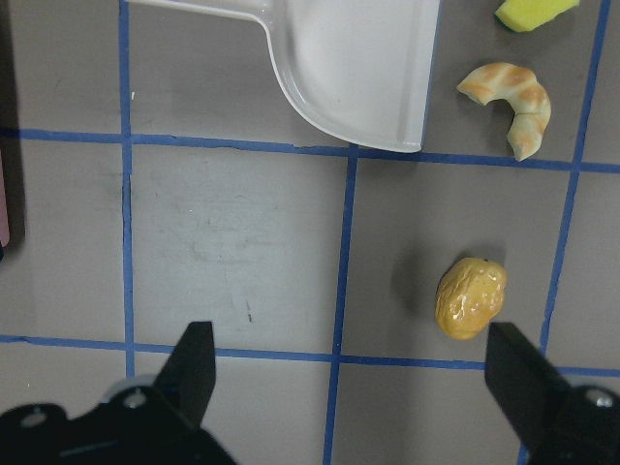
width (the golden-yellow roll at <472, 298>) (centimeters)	6.8
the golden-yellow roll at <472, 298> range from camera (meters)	0.457
